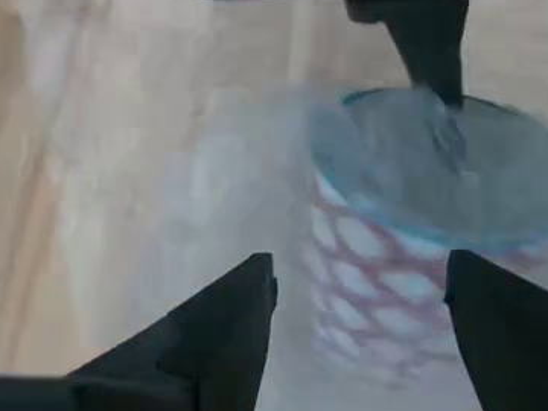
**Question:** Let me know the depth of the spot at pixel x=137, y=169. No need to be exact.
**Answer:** Looks like 26 cm.

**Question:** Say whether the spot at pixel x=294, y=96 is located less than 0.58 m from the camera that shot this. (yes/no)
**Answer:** Yes

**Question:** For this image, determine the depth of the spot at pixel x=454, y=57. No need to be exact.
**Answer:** That's 14 cm.

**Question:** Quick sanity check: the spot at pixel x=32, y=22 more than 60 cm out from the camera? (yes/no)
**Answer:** No

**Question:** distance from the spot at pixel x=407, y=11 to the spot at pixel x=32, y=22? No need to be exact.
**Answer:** About 23 cm, straight-line.

